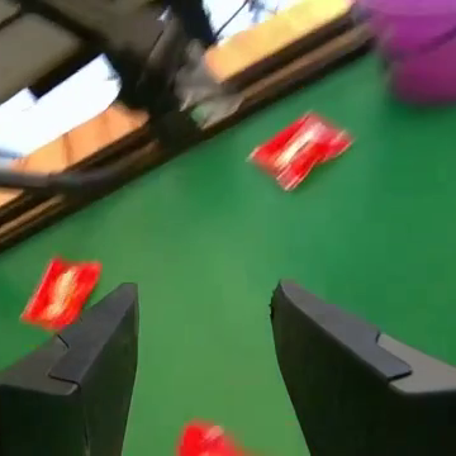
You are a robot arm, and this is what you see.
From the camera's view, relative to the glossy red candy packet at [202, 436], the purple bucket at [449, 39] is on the right.
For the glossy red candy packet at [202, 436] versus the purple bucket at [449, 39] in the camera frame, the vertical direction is down.
